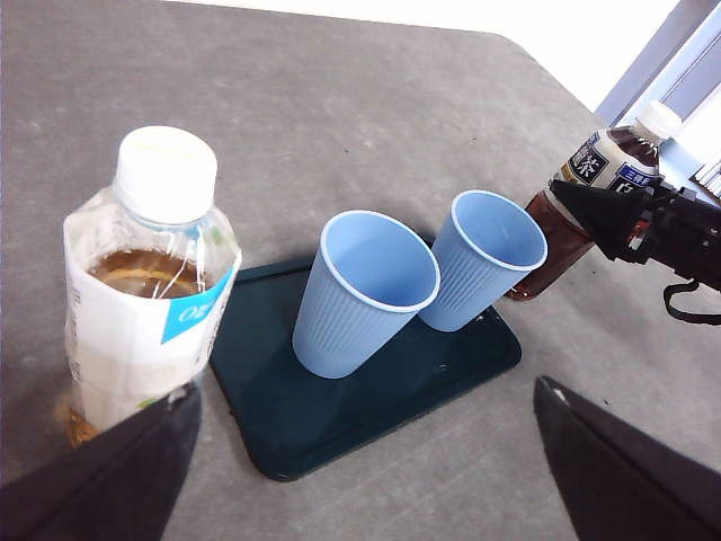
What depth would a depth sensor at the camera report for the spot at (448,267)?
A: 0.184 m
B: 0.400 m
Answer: B: 0.400 m
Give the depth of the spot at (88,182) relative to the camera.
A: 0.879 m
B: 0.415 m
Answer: B: 0.415 m
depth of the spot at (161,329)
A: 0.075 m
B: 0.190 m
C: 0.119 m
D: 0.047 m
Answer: B: 0.190 m
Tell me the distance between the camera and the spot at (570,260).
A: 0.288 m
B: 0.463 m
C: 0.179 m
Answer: B: 0.463 m
